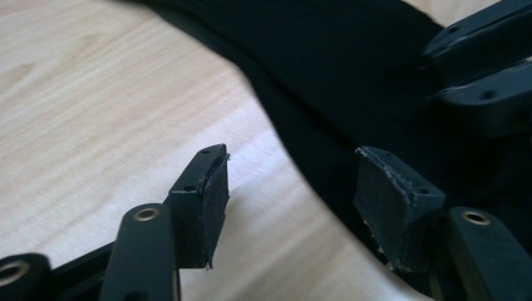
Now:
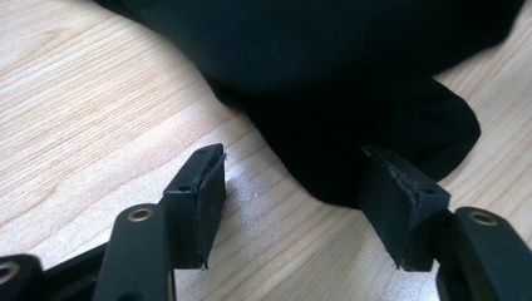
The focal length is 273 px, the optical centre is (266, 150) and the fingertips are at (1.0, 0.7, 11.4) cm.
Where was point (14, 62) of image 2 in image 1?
[55, 68]
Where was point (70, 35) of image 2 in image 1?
[108, 40]
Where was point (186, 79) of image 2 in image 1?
[224, 86]
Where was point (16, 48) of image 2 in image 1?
[55, 53]
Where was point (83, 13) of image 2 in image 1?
[118, 17]
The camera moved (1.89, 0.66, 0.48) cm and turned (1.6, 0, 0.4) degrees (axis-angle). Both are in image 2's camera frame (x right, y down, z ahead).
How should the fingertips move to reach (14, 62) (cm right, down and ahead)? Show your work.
In image 1: (55, 68)
Lens distortion: small
With the camera's turn undone = (55, 68) rotated by (-1.6, 0, -0.4) degrees = (56, 78)
Disparity in x = 56 - 14 = 42 px
Pixels from centre = 56 - 266 = -210 px
Depth = (focal length × move right - pixels from centre × move ahead) / disparity = (273 × 1.89 - (-210) × 0.48) / 42 = (515.97 - (-100.8)) / 42 = 616.77 / 42 = 14.7 cm
Right of the camera = (x - centre x) × depth / focal length = (14 - 266) × 14.7 / 273 = -13.6 cm
Down from the camera = (y - centre y) × depth / focal length = (62 - 150) × 14.7 / 273 = -4.7 cm
Offset = (right, down, depth) - fingertips = (-13.6, -4.7, 14.7) - (1.0, 0.7, 11.4) = (-14.6, -5.4, 3.3) cm
Between the fingers? no
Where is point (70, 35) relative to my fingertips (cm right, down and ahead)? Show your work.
In image 1: (108, 40)
Lens distortion: small
With the camera's turn undone = (108, 40) rotated by (-1.6, 0, -0.4) degrees = (109, 50)
Disparity in x = 109 - 70 = 39 px
Pixels from centre = 109 - 266 = -157 px
Depth = (focal length × move right - pixels from centre × move ahead) / disparity = (273 × 1.89 - (-157) × 0.48) / 39 = (515.97 - (-75.36)) / 39 = 591.33 / 39 = 15.2 cm
Right of the camera = (x - centre x) × depth / focal length = (70 - 266) × 15.2 / 273 = -10.9 cm
Down from the camera = (y - centre y) × depth / focal length = (35 - 150) × 15.2 / 273 = -6.4 cm
Offset = (right, down, depth) - fingertips = (-10.9, -6.4, 15.2) - (1.0, 0.7, 11.4) = (-11.9, -7.1, 3.8) cm
Between the fingers? no
